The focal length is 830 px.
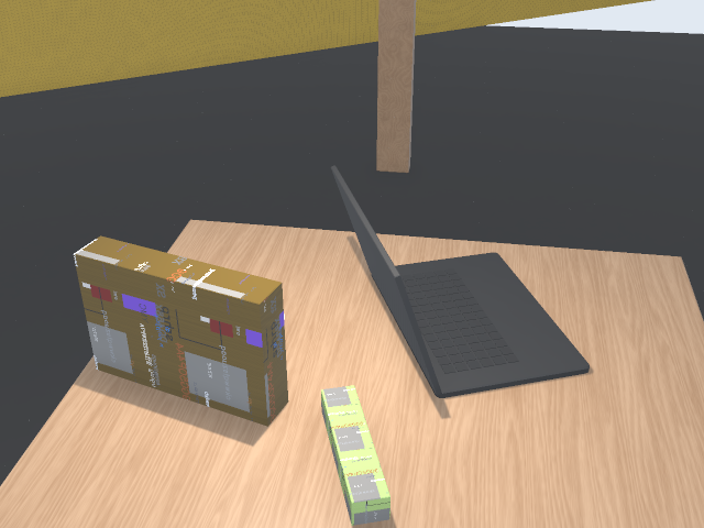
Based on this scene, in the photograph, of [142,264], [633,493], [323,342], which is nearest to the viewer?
[633,493]

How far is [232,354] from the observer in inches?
41.10

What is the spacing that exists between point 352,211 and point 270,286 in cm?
25.6

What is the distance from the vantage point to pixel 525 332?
123.8 cm

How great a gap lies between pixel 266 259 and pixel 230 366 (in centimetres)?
41.9

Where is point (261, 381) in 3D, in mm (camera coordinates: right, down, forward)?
(-114, 147, 1044)

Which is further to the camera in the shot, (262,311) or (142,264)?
(142,264)

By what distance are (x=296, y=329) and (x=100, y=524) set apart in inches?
16.94

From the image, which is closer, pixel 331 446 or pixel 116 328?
pixel 331 446

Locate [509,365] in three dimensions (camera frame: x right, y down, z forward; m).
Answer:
(0.222, 0.143, 1.170)

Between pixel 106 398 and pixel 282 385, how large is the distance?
247 millimetres

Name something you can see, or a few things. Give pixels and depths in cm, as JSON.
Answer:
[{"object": "box", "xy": [186, 327], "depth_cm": 105.7}, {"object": "laptop", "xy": [466, 317], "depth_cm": 127.2}]

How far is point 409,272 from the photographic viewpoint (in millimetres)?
1389

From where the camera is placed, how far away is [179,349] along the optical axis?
1083 millimetres

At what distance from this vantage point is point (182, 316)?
105.1cm

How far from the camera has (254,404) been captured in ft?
3.511

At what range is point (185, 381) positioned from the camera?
3.639 feet

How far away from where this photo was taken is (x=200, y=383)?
1097 millimetres
